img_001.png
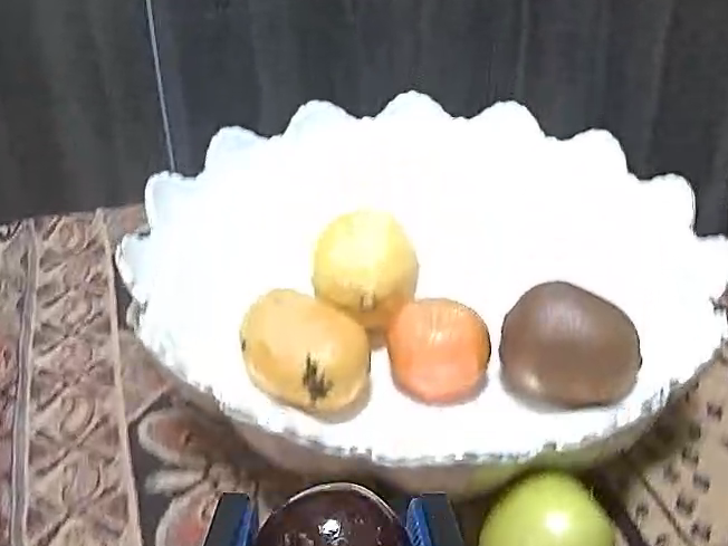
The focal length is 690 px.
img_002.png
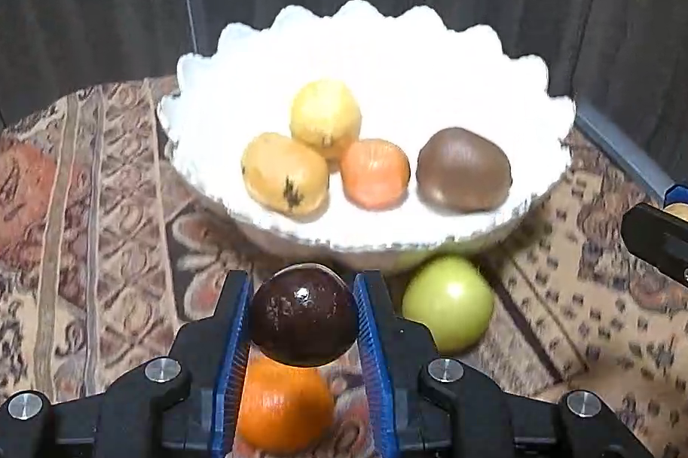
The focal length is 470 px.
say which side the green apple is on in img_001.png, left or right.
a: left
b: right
b
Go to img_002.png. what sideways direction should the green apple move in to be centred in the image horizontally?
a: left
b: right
a
